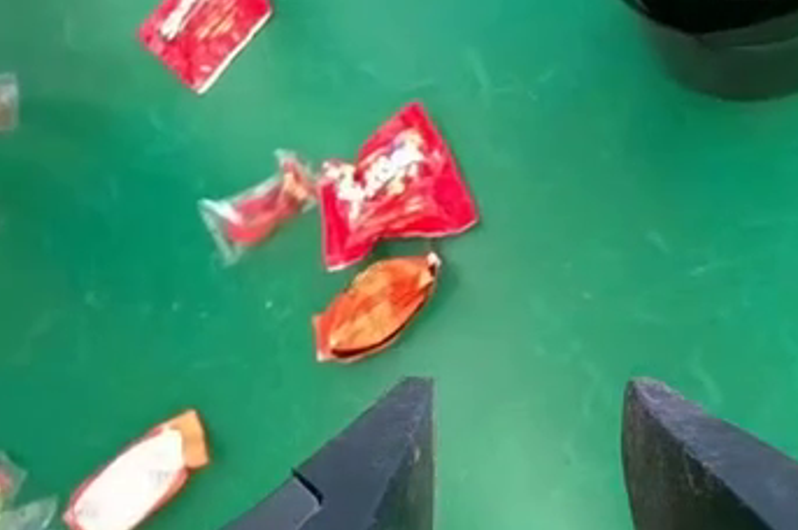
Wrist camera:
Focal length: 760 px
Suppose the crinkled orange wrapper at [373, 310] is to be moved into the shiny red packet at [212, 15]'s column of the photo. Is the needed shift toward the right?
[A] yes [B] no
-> B
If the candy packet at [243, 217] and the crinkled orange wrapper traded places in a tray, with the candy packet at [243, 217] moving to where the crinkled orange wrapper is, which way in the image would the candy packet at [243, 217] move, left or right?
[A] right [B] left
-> A
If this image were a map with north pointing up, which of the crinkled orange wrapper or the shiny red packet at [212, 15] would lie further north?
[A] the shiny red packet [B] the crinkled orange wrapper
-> A
